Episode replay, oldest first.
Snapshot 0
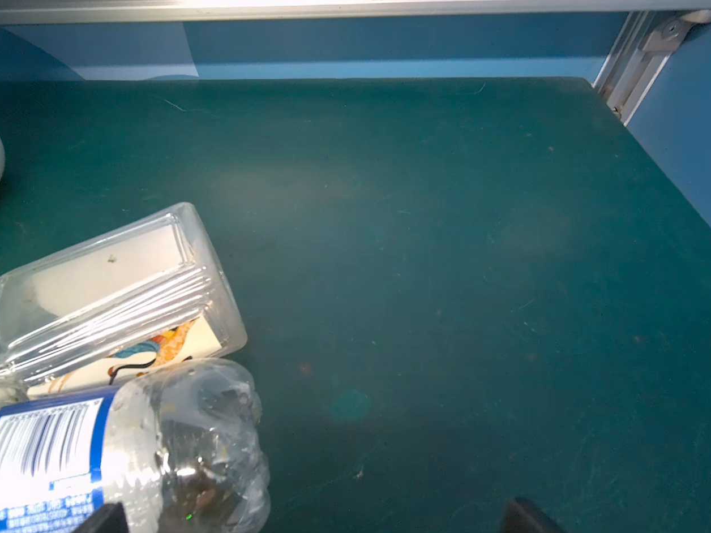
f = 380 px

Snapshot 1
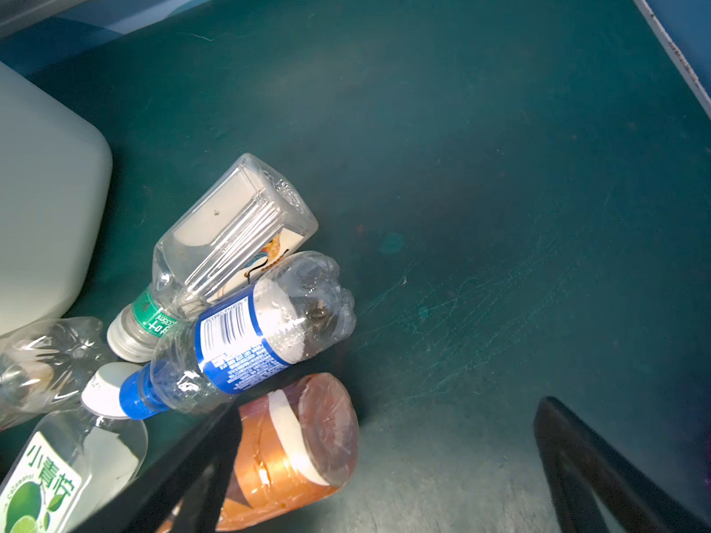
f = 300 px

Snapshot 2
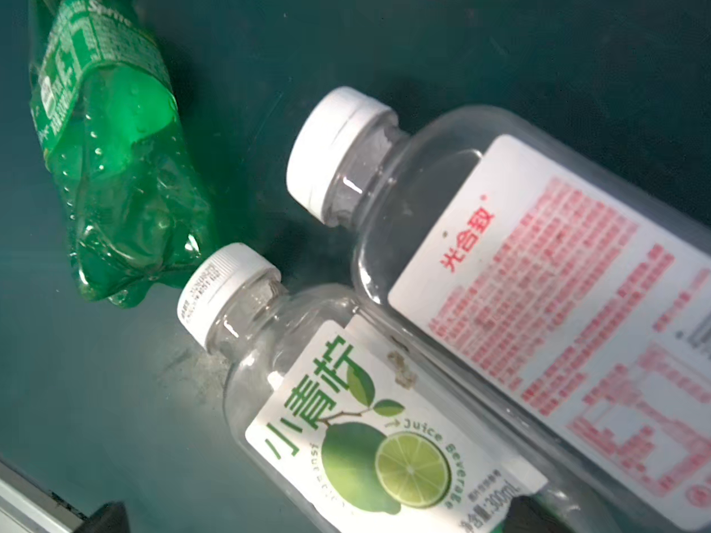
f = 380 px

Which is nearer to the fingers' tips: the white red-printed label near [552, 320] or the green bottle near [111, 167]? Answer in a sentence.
Of the white red-printed label near [552, 320] and the green bottle near [111, 167], the one closer to the gripper's fingertips is the white red-printed label.
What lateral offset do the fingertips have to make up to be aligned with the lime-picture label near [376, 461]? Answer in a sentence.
The side-to-side move that centers the gripper on the lime-picture label near [376, 461] is 0.9 inches to the right.
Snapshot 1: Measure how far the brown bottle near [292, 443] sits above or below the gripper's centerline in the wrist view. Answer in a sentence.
In the gripper frame, the vertical correction needed to align with the brown bottle near [292, 443] is 2.3 inches down.
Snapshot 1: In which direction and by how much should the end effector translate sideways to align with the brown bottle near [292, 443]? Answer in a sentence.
To line the gripper up with the brown bottle near [292, 443], it needs to move 1.6 inches to the left.
